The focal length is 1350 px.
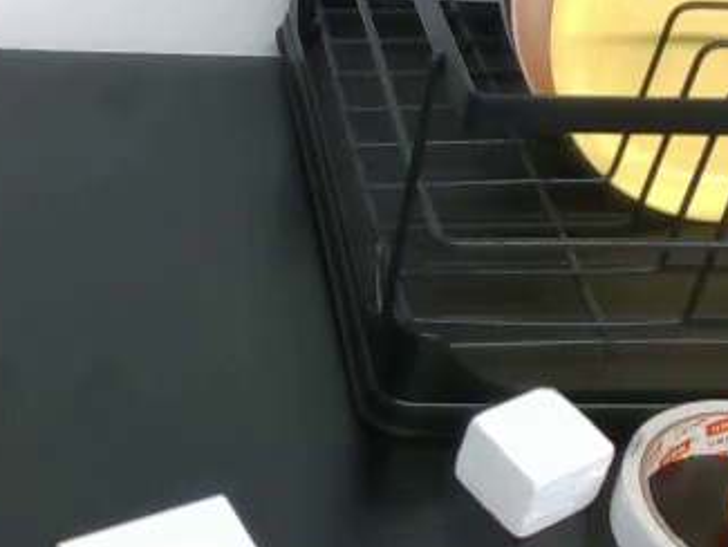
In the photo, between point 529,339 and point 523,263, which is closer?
point 529,339

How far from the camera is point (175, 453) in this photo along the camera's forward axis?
1.516 ft

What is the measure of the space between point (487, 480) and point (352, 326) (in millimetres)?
93

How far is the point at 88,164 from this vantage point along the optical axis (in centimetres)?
60.9

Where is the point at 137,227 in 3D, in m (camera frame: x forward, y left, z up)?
(0.572, 0.096, 0.020)

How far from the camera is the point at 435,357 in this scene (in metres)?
0.472

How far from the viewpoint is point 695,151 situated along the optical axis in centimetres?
57.9

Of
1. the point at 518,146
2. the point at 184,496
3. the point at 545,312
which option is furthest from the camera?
the point at 518,146

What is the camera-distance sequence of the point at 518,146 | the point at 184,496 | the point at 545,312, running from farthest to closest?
the point at 518,146
the point at 545,312
the point at 184,496

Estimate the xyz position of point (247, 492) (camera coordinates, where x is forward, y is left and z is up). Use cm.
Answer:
(45.1, 3.9, -7.4)

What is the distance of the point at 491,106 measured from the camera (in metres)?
0.401

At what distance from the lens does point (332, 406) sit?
0.493 m

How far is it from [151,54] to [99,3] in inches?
1.65

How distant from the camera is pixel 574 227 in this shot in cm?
58.5

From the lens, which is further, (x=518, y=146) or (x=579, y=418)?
(x=518, y=146)

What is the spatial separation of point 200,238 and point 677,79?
20.9 centimetres

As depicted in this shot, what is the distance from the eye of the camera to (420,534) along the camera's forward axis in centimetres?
44.5

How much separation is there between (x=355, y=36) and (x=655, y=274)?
220mm

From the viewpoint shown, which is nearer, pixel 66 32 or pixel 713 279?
pixel 713 279

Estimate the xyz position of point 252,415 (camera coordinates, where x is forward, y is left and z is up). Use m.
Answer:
(0.484, 0.040, -0.051)

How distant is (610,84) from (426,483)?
0.668ft

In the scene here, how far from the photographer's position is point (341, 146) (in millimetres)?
605

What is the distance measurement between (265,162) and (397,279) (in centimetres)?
16.4
